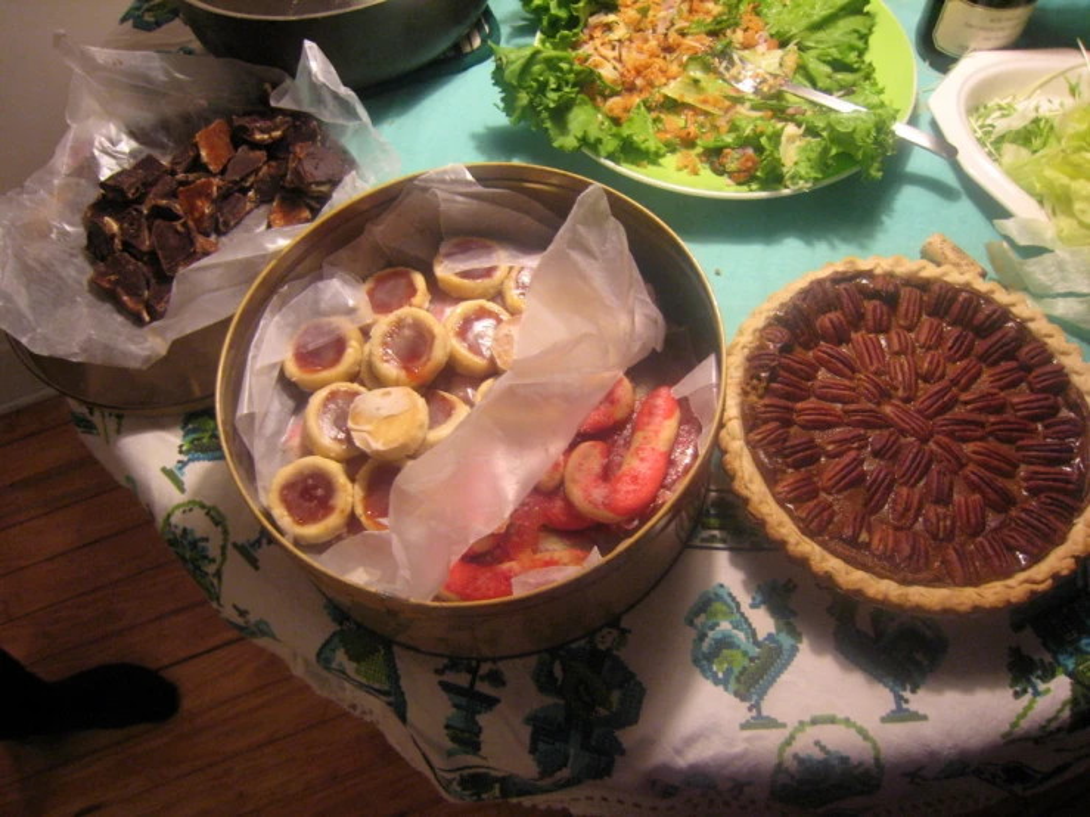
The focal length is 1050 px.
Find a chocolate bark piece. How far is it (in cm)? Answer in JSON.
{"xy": [126, 282], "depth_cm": 63.7}
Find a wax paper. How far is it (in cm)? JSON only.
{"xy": [519, 401], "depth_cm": 50.1}
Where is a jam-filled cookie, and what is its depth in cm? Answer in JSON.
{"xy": [311, 500], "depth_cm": 54.7}
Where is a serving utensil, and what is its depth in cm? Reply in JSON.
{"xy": [775, 83], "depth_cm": 73.1}
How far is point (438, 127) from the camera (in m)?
0.77
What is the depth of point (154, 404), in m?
0.63
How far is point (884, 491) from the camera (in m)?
0.56
